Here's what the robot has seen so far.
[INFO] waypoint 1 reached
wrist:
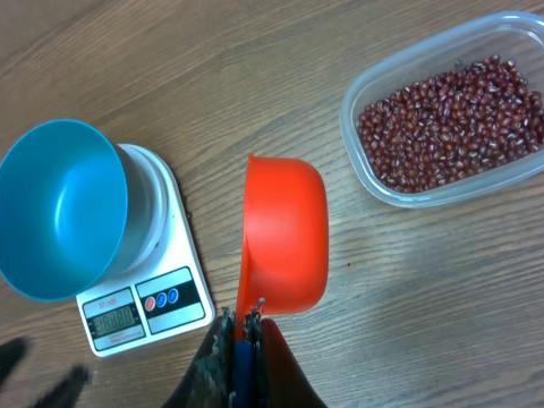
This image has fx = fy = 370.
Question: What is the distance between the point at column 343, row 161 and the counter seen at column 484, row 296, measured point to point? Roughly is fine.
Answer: 0.17 meters

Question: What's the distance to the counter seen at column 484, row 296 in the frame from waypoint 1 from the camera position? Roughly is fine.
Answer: 0.32 meters

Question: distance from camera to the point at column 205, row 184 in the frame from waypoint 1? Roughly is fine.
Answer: 0.40 meters

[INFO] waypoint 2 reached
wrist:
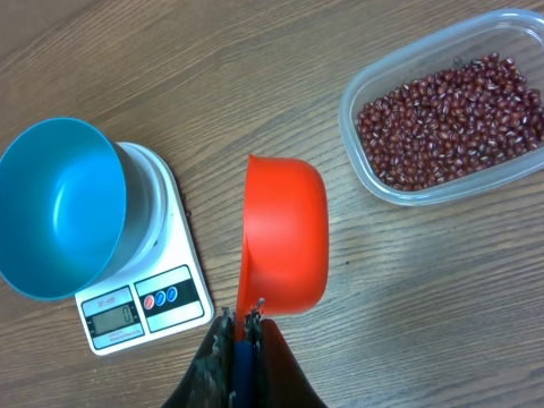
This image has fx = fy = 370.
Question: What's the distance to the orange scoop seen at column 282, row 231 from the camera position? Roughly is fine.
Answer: 0.11 meters

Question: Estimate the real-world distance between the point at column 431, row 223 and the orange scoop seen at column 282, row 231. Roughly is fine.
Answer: 0.26 meters

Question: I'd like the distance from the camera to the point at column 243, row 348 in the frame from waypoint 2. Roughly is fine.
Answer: 0.07 meters

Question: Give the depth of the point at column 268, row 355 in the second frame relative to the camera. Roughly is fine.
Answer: 0.07 meters

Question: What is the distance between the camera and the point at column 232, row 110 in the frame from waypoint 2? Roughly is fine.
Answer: 0.40 meters

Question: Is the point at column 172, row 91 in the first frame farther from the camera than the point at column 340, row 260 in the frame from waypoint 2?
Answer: Yes

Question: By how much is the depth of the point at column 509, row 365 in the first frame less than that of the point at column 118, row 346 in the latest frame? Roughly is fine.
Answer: 0.08 meters

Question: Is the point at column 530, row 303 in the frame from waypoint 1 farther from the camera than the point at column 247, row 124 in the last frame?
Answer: No

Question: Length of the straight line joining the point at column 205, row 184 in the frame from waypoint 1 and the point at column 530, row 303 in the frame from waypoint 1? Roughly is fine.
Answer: 0.31 meters

